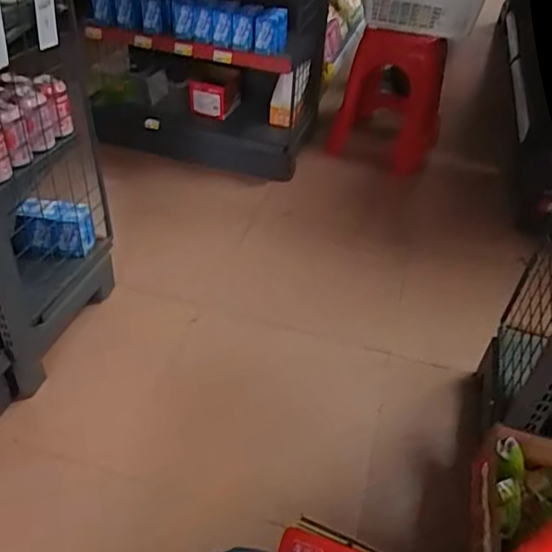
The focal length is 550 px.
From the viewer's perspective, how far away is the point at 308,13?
1.55 meters

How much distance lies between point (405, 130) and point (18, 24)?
3.968ft

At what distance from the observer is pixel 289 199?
66.97 inches

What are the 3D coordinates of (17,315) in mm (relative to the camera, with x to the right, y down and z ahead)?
(-503, 76, 1075)

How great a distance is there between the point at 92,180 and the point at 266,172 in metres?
0.68

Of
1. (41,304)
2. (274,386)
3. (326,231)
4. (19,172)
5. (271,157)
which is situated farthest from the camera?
(271,157)

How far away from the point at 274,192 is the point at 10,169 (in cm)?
89.9

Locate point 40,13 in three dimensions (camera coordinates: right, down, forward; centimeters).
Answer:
(-41.4, -46.3, 97.3)

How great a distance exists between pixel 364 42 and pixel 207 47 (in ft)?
1.70

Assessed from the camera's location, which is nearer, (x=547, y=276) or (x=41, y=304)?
(x=547, y=276)

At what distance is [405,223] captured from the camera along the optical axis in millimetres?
1707

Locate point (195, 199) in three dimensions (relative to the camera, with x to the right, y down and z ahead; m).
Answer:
(-0.242, -0.231, 1.657)

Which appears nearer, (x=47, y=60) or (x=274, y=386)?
(x=47, y=60)

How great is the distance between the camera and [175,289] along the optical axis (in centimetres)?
139.3

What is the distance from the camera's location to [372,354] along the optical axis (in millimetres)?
1327

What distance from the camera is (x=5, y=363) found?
108.0cm

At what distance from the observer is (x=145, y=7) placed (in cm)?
167.5

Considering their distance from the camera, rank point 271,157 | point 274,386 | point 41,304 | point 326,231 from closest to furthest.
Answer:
point 41,304, point 274,386, point 326,231, point 271,157

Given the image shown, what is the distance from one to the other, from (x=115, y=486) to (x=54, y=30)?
0.85m

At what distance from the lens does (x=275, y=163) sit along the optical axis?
1.75 m

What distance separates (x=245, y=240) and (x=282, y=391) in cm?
45.1

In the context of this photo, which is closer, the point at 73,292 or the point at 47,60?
the point at 47,60

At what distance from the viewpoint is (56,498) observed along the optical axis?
3.147ft
